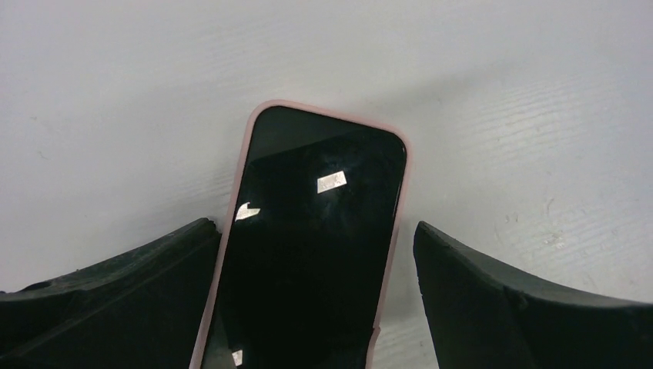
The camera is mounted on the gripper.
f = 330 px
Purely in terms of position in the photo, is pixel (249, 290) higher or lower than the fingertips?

Lower

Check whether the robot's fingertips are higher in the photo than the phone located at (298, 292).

Yep

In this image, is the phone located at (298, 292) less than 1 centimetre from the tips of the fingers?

Nope

